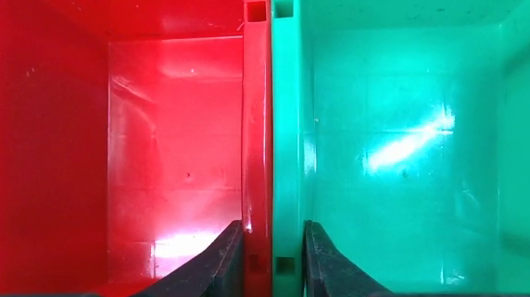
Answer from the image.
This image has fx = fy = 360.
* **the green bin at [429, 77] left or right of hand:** Right.
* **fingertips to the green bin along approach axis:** 0.098 m.
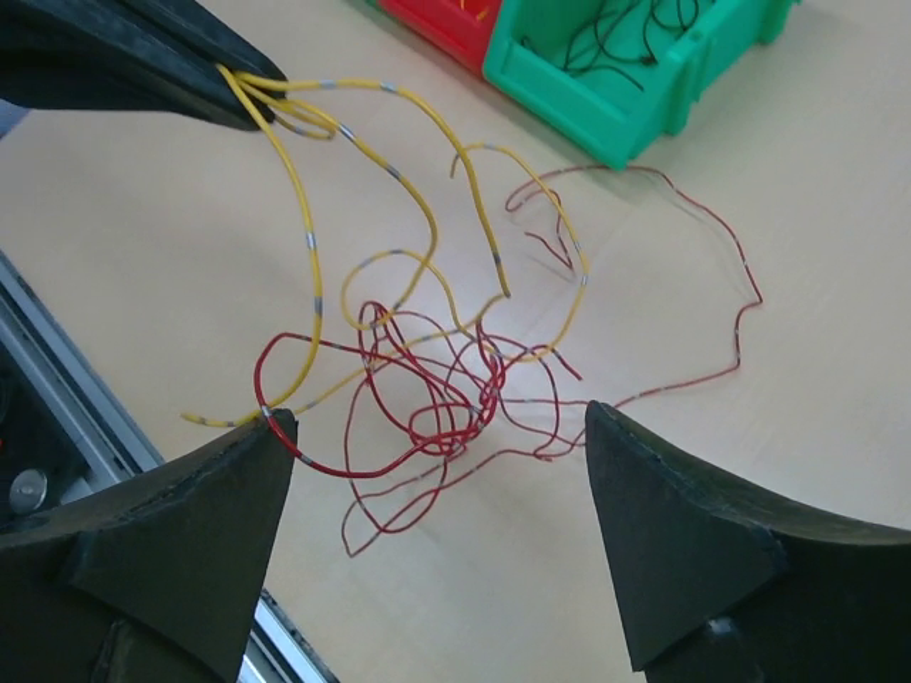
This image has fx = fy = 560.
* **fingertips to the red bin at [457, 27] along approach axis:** 0.323 m.
